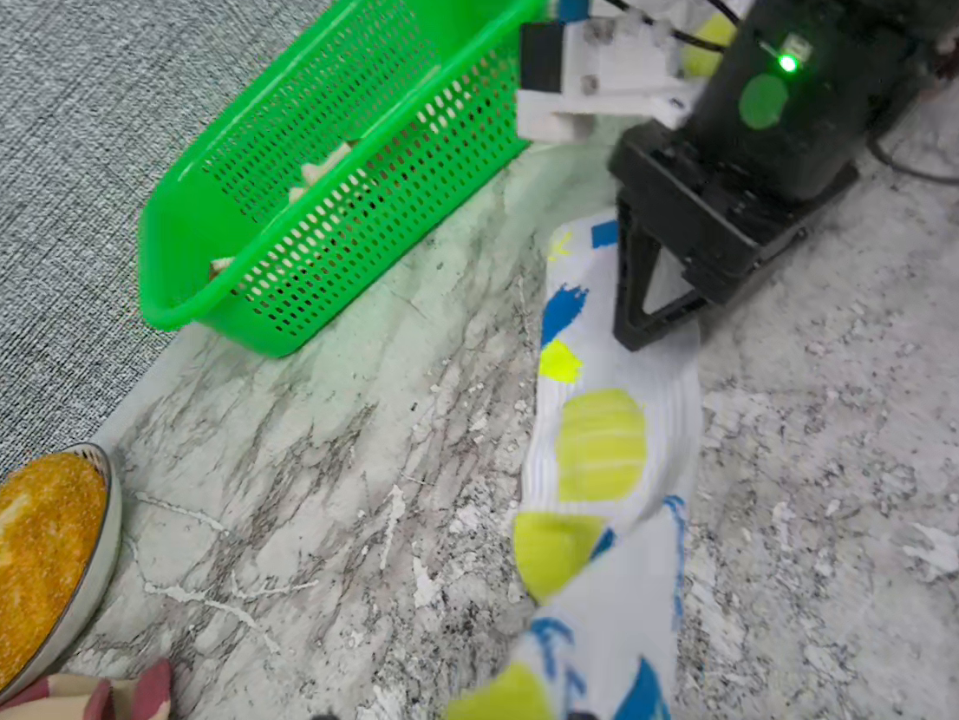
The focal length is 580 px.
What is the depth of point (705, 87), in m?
0.207
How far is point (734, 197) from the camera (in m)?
0.210
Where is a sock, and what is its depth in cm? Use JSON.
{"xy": [620, 403], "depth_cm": 28.2}
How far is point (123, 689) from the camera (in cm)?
34.4
